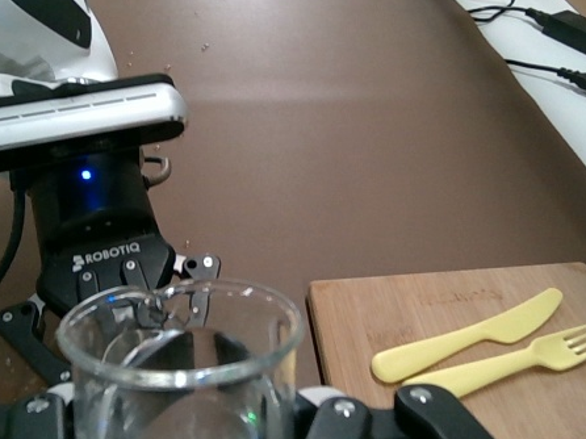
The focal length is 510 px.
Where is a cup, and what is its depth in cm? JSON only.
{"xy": [174, 376], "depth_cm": 10.4}
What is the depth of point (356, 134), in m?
0.586
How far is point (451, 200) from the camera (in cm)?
50.7
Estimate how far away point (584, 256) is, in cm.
45.4
